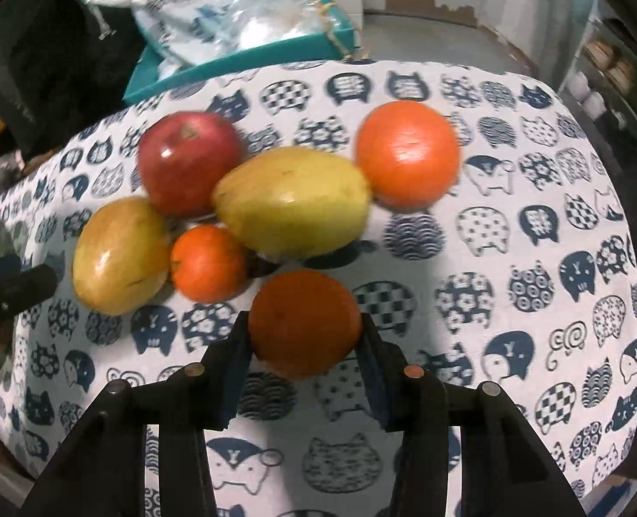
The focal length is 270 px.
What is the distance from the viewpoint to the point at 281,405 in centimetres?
13.5

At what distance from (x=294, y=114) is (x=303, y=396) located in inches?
7.91

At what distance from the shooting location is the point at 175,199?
0.134 meters

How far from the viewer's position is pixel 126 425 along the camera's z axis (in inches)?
1.83

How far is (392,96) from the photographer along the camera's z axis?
0.615 feet

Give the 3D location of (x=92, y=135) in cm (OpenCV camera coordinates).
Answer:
(-25.4, -14.0, 20.3)

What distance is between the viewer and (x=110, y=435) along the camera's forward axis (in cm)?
4.0

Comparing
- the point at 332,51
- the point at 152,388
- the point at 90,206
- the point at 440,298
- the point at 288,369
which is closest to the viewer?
the point at 152,388

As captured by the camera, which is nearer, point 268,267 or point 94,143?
point 268,267

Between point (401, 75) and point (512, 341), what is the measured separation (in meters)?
0.220

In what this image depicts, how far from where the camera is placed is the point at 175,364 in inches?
5.74

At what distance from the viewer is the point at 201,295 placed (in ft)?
0.440

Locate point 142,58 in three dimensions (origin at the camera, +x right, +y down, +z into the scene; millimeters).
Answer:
(-306, -357, 303)

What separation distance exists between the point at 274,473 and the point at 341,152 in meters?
0.214

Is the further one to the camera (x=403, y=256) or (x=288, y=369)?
(x=403, y=256)

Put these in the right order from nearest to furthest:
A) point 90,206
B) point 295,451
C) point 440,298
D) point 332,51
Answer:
point 295,451
point 440,298
point 90,206
point 332,51

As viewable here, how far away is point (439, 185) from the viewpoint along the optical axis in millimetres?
135

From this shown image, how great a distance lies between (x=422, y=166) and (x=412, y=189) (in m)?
0.014

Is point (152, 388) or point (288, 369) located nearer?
point (152, 388)

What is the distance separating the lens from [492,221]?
0.160 metres

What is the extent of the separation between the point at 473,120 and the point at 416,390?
8.64 inches

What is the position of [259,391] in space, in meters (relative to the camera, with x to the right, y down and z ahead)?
(-0.032, 0.076, 0.139)

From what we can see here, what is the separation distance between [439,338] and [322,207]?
100 millimetres
